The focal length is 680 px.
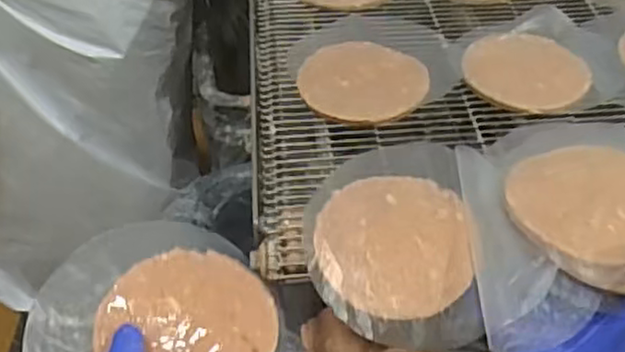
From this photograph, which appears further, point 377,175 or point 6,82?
point 6,82

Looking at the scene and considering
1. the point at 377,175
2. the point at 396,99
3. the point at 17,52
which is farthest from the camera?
the point at 17,52

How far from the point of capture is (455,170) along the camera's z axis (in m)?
0.386

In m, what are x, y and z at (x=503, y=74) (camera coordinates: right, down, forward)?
(0.131, -0.070, 0.457)

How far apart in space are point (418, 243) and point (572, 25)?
0.248 metres

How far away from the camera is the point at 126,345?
320 mm

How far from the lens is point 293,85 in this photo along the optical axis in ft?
1.503

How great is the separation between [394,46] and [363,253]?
0.192m

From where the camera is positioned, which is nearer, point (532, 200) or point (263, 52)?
point (532, 200)

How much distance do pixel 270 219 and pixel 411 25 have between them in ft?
0.705

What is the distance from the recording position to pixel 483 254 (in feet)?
1.144

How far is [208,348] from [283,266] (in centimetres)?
5.7

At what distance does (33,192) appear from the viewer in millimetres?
869

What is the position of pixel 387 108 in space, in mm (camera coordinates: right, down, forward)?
(48, -44, 438)

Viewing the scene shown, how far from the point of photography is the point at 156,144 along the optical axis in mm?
826

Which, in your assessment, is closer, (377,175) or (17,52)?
(377,175)

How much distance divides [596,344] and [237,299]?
17.8 centimetres

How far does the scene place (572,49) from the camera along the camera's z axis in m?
0.477

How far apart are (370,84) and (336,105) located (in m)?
0.031

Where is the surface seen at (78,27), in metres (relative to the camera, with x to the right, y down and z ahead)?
(-0.242, -0.155, 0.717)

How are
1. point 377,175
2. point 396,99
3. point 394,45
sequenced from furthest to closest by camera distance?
point 394,45, point 396,99, point 377,175

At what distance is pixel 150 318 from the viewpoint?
0.336 metres

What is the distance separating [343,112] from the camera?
439mm
